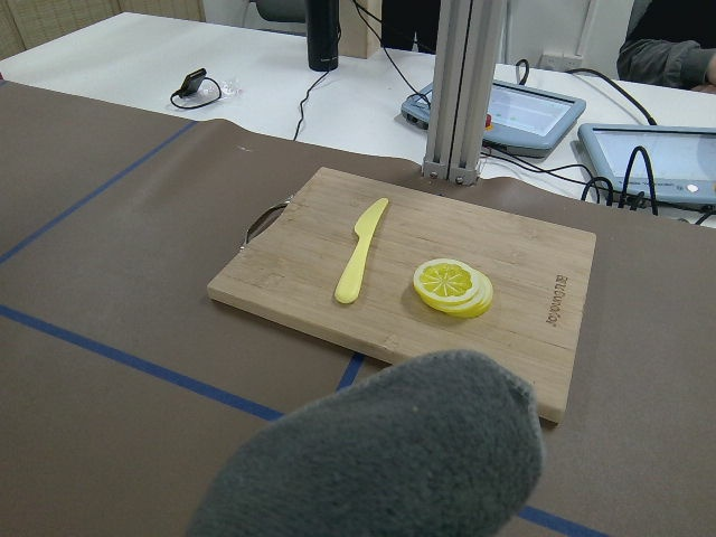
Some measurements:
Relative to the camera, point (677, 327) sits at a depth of 0.467 meters.
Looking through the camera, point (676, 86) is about 1.229 meters away.
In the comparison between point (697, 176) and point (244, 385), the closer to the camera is point (244, 385).
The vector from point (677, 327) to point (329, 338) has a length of 0.314 meters.
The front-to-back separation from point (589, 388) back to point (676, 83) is 0.807 meters.
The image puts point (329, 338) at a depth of 0.451 meters.
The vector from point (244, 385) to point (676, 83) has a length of 1.284 meters.
